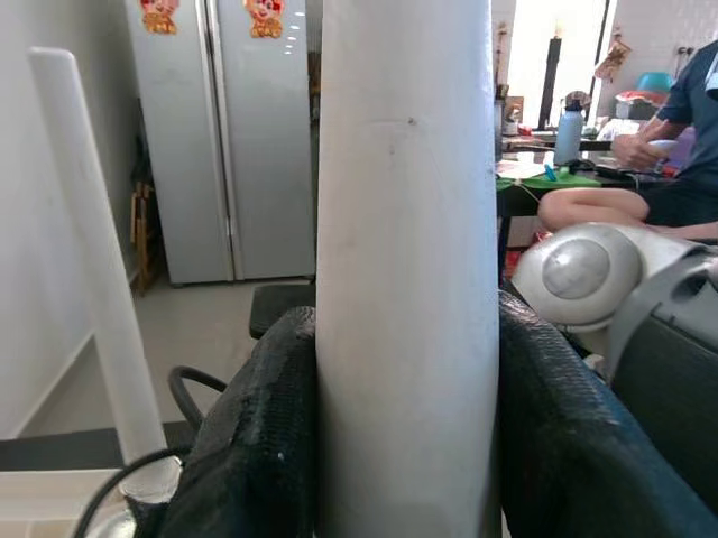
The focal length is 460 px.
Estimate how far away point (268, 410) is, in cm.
6.2
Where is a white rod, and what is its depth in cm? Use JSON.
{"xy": [407, 308], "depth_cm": 6.6}
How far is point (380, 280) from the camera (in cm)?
6.6
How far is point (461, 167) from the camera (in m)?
0.068
